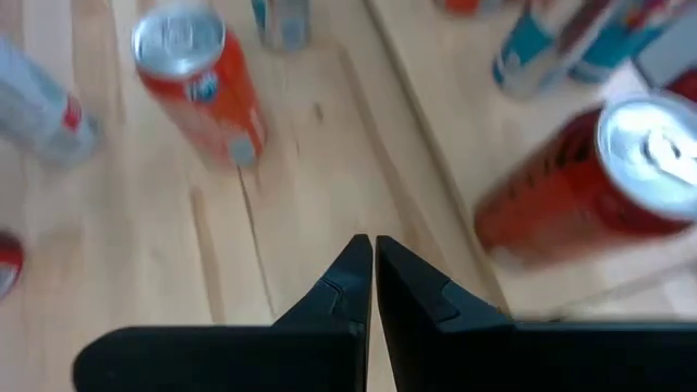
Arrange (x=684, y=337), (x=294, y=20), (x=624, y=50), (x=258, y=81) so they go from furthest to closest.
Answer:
1. (x=258, y=81)
2. (x=294, y=20)
3. (x=624, y=50)
4. (x=684, y=337)

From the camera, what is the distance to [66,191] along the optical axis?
0.297 meters

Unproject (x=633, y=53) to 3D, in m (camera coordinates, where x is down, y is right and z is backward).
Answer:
(-0.104, 0.217, -0.263)

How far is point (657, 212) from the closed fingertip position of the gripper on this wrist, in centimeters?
11.1

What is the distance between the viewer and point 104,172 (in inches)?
11.96

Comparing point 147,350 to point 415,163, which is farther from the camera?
point 415,163

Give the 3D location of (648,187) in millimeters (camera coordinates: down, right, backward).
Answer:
(-1, 114, -131)

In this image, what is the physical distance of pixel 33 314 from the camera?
26.3 centimetres

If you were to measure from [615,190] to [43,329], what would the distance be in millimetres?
368

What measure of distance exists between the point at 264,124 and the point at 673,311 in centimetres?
36.3

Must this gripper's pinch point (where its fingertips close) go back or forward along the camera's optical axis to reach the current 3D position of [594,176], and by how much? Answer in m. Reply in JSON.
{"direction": "forward", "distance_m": 0.036}

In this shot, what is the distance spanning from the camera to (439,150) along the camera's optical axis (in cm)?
27.4

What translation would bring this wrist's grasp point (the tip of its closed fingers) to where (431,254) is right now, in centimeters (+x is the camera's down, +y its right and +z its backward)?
(3.3, 6.0, -18.1)

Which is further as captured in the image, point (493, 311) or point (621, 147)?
point (621, 147)

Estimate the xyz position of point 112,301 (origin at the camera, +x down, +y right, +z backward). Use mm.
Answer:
(84, -179, -268)

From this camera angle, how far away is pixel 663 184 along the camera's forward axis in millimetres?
132

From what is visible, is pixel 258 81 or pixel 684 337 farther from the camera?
pixel 258 81

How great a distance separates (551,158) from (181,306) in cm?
26.7

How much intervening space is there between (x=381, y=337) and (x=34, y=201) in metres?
0.306

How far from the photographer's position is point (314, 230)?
0.293m

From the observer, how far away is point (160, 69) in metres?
0.198

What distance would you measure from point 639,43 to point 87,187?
447mm

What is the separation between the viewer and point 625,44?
10.02 inches

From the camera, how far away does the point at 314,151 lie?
318 mm

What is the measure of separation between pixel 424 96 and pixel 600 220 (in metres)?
0.171

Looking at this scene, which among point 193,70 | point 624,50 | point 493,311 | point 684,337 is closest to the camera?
point 684,337

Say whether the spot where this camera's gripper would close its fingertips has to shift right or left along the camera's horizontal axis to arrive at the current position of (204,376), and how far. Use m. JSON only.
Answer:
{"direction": "left", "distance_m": 0.025}
